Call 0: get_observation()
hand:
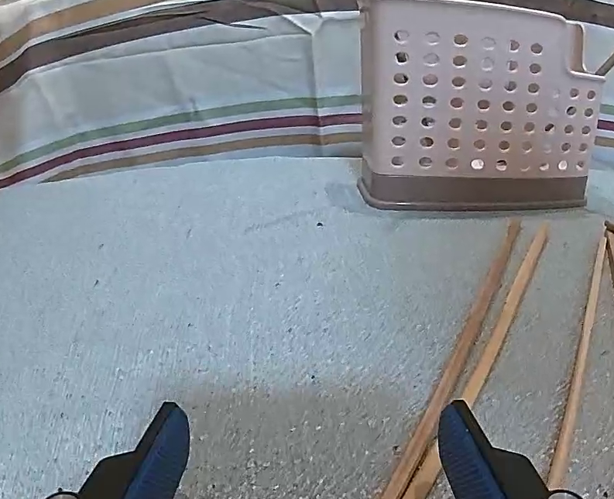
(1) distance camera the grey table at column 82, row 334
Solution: Approximately 205 millimeters
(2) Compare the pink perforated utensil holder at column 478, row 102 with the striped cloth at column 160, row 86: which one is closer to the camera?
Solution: The pink perforated utensil holder
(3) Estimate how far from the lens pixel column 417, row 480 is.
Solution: Approximately 129 millimeters
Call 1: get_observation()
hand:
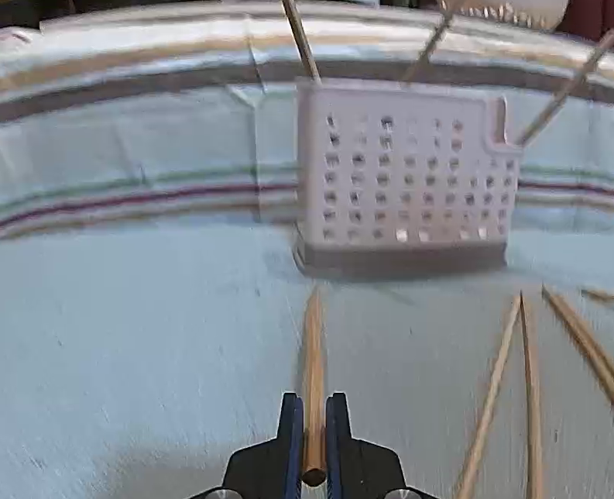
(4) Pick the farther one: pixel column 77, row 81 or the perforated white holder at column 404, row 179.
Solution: Pixel column 77, row 81
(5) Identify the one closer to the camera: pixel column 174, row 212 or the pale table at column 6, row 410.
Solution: The pale table at column 6, row 410
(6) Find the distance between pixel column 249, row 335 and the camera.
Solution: Approximately 277 millimeters
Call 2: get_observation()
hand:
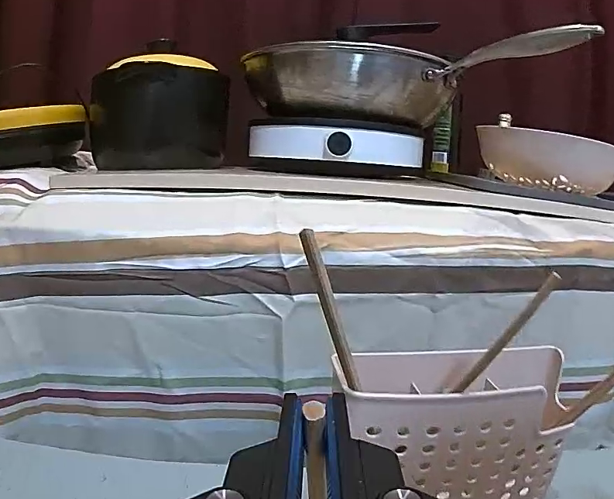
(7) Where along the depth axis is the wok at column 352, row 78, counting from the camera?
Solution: Approximately 556 millimeters
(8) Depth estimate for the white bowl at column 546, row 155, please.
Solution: Approximately 556 millimeters
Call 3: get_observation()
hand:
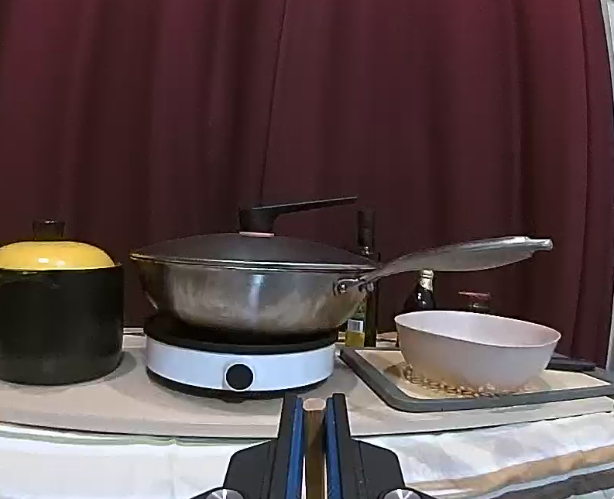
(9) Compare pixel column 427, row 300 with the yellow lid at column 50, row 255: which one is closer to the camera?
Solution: The yellow lid at column 50, row 255
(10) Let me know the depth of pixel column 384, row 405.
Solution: Approximately 543 millimeters
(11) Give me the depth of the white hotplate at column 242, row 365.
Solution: Approximately 495 millimeters
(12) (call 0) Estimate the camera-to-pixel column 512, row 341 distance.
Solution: Approximately 191 millimeters
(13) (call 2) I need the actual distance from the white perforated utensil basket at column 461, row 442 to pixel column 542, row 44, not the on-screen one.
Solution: Approximately 434 millimeters
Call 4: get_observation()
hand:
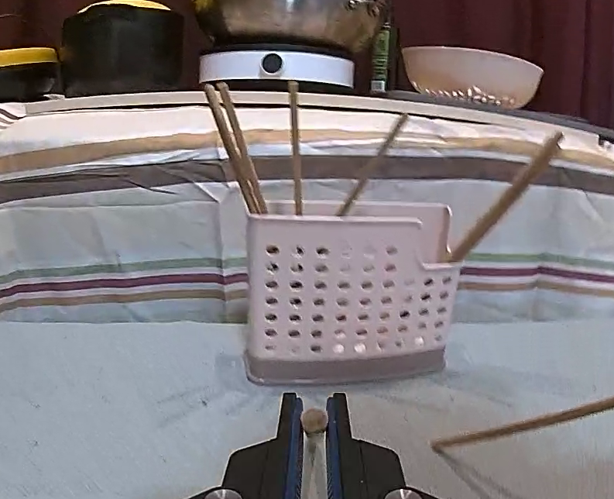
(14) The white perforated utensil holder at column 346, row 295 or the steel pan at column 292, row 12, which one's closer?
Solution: The white perforated utensil holder
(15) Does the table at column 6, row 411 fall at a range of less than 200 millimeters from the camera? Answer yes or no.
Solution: No
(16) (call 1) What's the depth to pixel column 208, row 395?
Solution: Approximately 225 millimeters
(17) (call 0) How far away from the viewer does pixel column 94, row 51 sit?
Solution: Approximately 478 millimeters
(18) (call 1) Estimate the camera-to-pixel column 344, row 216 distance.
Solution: Approximately 354 millimeters
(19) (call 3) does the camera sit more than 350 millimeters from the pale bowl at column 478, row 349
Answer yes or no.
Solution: Yes
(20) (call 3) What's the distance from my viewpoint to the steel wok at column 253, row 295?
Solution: Approximately 497 millimeters
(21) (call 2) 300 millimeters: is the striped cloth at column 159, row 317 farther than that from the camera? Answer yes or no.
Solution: Yes
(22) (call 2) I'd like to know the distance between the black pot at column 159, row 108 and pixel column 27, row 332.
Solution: Approximately 336 millimeters
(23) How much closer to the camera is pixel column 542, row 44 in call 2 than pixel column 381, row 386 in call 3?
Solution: 120 millimeters
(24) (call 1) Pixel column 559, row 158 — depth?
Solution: Approximately 570 millimeters
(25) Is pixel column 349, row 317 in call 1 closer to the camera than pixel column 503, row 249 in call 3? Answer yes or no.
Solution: Yes
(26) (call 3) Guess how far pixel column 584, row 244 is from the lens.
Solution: Approximately 889 millimeters
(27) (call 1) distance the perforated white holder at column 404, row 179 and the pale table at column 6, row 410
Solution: Approximately 302 millimeters
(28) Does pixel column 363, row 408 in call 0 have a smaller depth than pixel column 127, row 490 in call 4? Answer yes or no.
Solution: Yes
